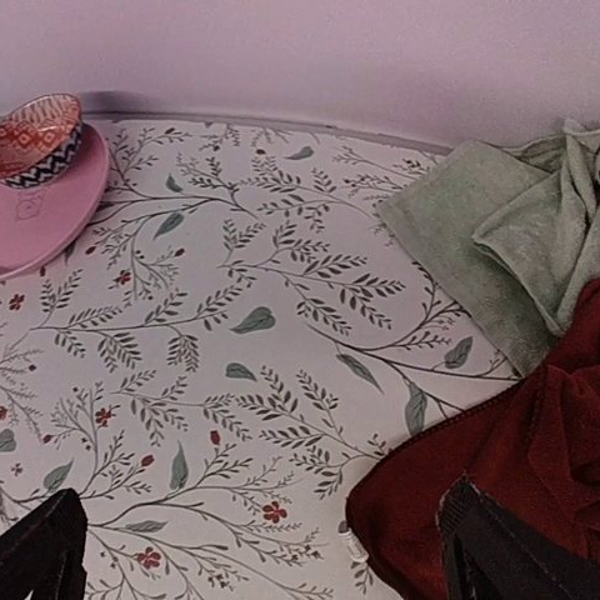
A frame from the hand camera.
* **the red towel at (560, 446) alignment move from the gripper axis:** 0.169 m to the right and 0.069 m down
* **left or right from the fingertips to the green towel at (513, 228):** right
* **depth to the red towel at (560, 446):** 0.188 m
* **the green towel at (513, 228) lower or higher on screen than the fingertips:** higher
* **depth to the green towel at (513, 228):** 0.296 m
